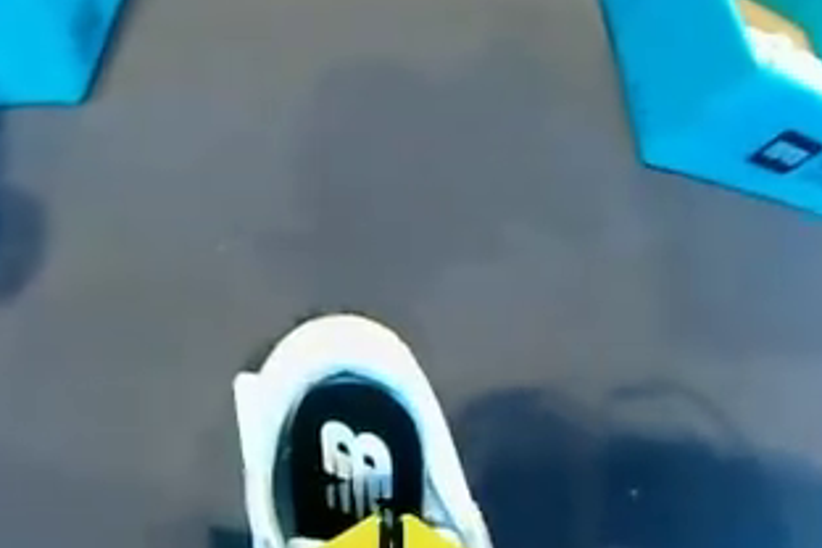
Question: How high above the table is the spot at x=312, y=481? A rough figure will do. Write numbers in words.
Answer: six centimetres

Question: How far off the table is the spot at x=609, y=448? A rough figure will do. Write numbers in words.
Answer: zero centimetres

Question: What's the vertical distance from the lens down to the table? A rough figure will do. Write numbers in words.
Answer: thirty-one centimetres

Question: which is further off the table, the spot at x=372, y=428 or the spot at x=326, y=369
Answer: the spot at x=326, y=369

